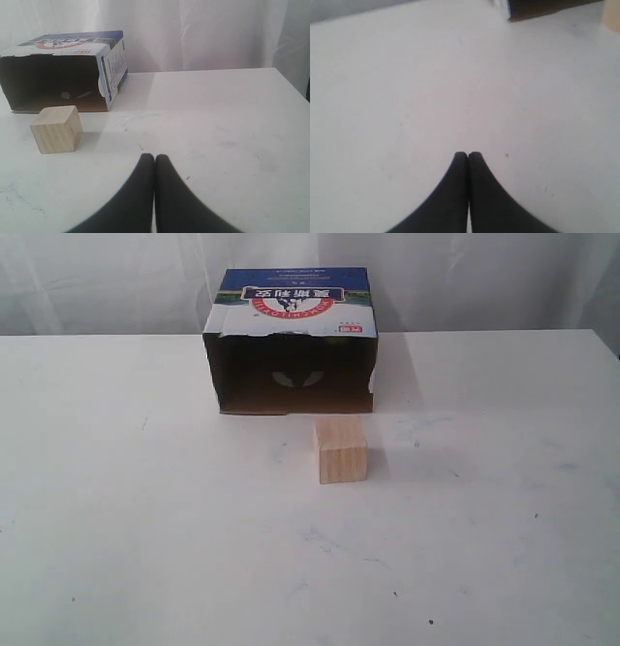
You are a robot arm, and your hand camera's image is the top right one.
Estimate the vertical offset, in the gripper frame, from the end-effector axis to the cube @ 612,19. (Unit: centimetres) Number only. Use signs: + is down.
-6.4

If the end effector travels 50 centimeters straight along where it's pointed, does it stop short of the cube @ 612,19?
No

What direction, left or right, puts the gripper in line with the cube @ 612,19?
right

